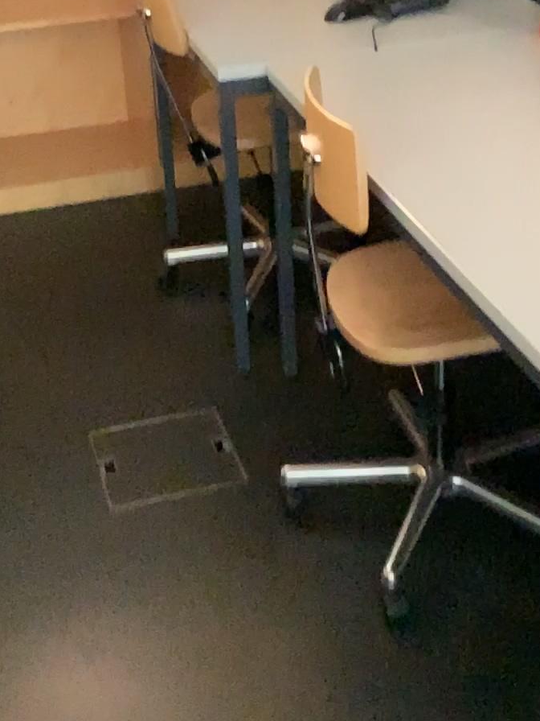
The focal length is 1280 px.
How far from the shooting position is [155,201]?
372cm

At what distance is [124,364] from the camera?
119 inches

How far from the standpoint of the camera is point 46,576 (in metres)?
2.37

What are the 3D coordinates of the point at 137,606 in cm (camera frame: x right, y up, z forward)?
(-23, -42, 230)

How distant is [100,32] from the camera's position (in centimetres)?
401

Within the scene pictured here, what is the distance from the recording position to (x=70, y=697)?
2116 millimetres

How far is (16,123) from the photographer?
4.06 metres

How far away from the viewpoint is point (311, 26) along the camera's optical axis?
282cm

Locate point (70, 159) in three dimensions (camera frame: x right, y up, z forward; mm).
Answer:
(-625, 626, 3969)

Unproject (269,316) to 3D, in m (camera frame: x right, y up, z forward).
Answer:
(0.00, 0.10, 2.86)

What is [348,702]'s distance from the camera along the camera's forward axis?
2.08 metres

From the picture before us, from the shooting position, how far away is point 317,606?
2275 millimetres
